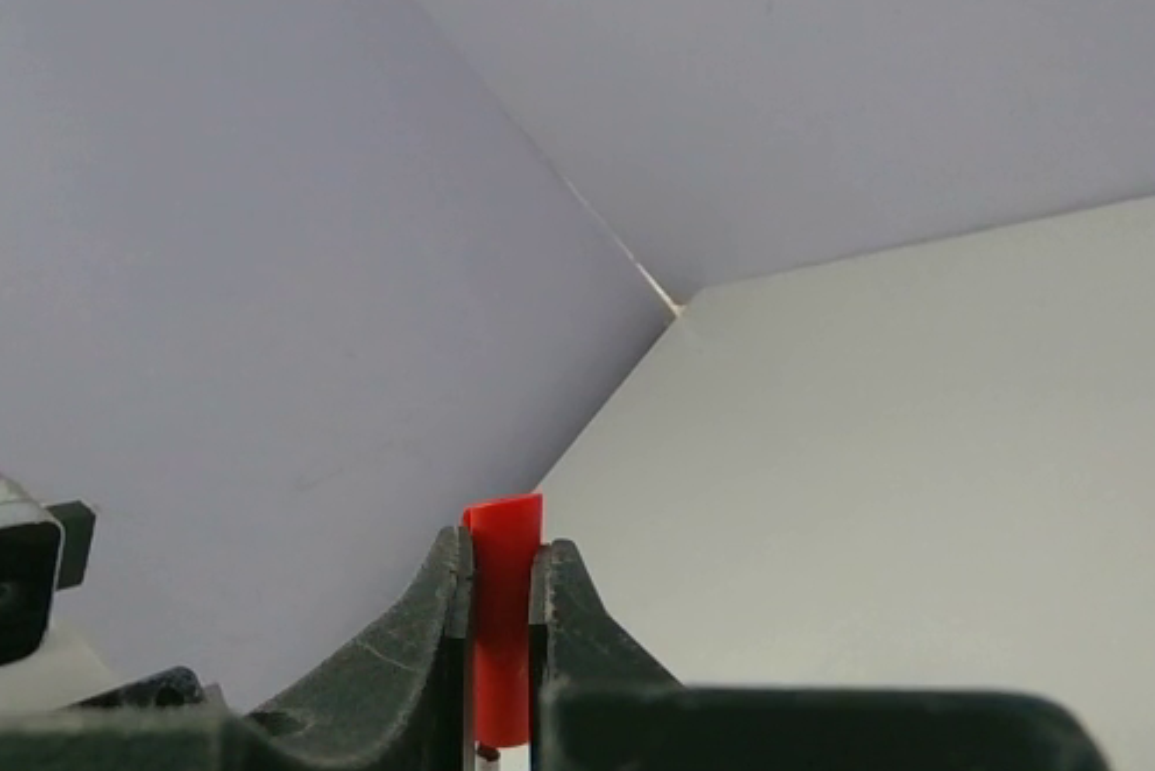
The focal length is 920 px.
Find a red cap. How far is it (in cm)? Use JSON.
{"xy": [504, 527], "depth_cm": 14.5}
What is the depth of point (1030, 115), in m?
0.548
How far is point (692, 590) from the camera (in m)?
0.560
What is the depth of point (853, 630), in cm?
44.7
